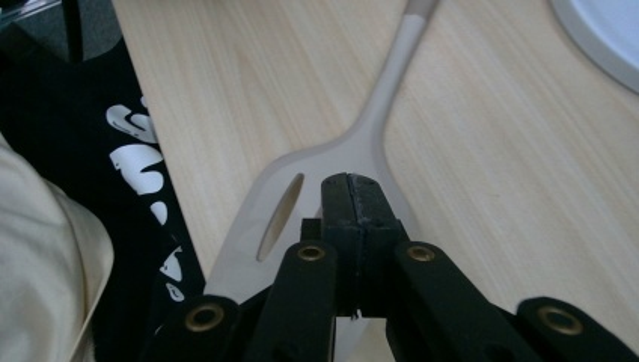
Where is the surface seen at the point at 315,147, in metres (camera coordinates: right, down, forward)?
(-0.002, -0.020, 0.191)

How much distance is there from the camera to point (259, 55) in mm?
211

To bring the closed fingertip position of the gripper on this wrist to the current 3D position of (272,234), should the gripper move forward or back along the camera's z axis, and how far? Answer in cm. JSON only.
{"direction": "forward", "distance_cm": 6.5}

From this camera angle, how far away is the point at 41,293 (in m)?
0.18

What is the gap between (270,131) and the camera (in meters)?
0.20

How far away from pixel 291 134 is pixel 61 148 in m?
0.16

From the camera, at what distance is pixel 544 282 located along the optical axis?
0.16 m

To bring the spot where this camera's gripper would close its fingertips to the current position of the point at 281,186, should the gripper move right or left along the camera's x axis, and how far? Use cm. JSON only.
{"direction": "left", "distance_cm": 3.0}

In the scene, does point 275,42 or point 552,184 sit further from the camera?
point 275,42

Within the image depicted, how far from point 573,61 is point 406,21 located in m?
0.10

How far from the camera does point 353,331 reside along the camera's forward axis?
0.538ft

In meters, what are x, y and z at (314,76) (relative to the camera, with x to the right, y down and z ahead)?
(-0.003, -0.065, 0.204)

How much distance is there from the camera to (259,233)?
175 mm

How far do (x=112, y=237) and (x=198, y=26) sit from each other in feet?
0.50

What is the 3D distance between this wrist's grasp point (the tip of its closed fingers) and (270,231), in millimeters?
77

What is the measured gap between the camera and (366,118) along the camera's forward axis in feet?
0.62

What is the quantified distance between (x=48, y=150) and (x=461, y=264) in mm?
273

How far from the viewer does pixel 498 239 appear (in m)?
0.17

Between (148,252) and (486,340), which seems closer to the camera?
(486,340)

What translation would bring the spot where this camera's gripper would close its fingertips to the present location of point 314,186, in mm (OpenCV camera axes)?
(-11, -3, 68)

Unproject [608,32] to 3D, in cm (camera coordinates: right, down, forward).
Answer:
(16.1, -8.3, 18.2)

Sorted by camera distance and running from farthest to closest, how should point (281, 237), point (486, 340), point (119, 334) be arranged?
point (119, 334) > point (281, 237) > point (486, 340)

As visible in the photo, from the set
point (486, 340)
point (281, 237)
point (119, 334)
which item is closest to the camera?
point (486, 340)

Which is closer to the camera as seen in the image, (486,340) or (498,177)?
(486,340)

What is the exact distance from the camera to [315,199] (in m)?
0.18

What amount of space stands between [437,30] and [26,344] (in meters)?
0.29
